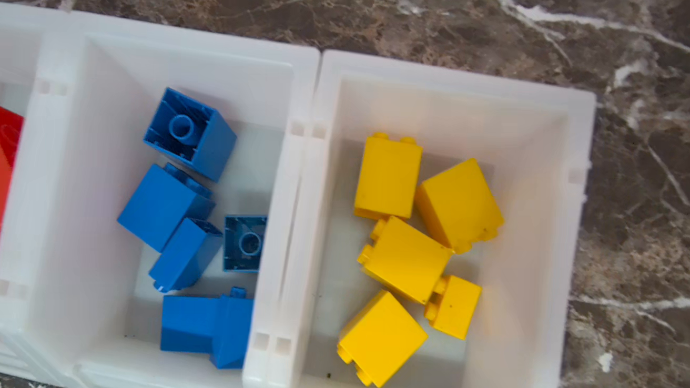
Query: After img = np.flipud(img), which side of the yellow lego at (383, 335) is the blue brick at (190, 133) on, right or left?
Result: left
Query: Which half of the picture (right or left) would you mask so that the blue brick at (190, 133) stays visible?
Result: right
